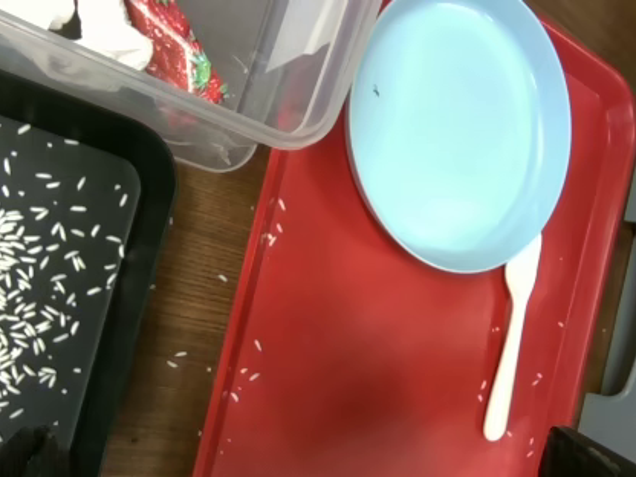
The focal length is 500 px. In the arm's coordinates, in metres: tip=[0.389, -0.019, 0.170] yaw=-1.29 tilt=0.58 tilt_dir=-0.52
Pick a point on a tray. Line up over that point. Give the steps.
Tray: at (349, 460)
Spot straight below the gripper: (152, 318)
Gap right in the picture ≈ 0.122 m
Gap up in the picture ≈ -0.100 m
Picture right, in the arm's axes = (cos(yaw), sin(yaw)) = (cos(-1.29), sin(-1.29)) = (0.277, -0.961)
Picture up, in the arm's axes = (-sin(yaw), cos(yaw)) = (0.961, 0.277)
Move = gap right × picture right + gap up × picture up = 0.122 × (0.277, -0.961) + (-0.100) × (0.961, 0.277) = (-0.062, -0.145) m
Target = tip + move = (0.389, -0.019) + (-0.062, -0.145) = (0.327, -0.164) m
Length of the move = √((-0.062)² + (-0.145)²) = 0.158 m
Lined up before moving (within 0.02 m)? 0.158 ≥ 0.02, so no
